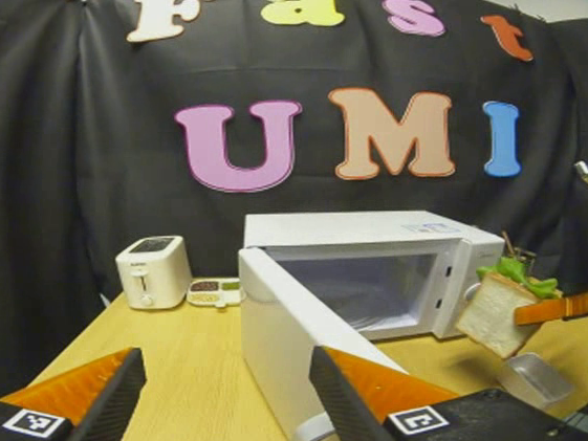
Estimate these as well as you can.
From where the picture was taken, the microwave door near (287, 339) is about 279 millimetres away.
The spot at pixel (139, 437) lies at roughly 292 millimetres from the camera.
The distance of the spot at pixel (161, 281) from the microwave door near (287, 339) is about 452 millimetres.
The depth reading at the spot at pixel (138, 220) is 799 millimetres.
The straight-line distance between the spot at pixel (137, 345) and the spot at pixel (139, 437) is 256 millimetres.
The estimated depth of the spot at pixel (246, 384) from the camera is 432 millimetres.
